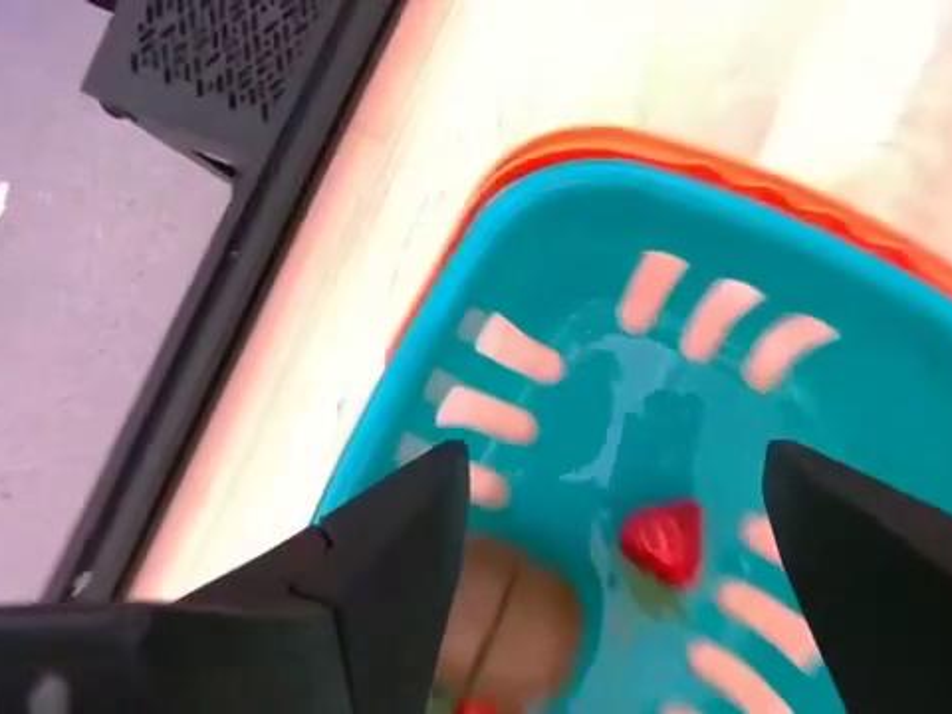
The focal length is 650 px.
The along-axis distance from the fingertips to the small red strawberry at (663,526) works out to 9.7 centimeters.
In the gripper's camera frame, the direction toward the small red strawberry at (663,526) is down.
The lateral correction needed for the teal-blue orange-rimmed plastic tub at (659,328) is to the right.
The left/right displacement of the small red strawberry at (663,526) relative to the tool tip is 2.5 centimeters to the right.
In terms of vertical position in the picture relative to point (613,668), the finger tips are further up.
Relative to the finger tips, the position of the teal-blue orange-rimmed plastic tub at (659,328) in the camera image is higher.
